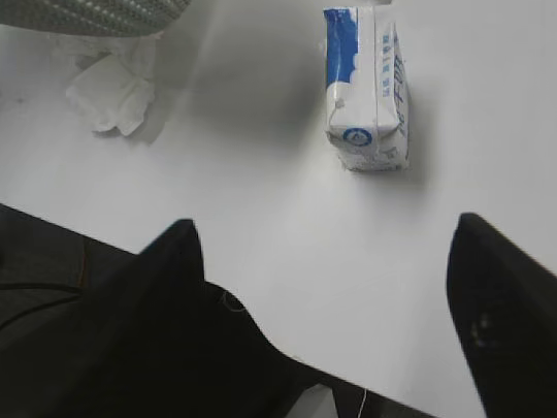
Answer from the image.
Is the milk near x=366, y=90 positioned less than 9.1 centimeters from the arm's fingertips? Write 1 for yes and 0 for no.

0

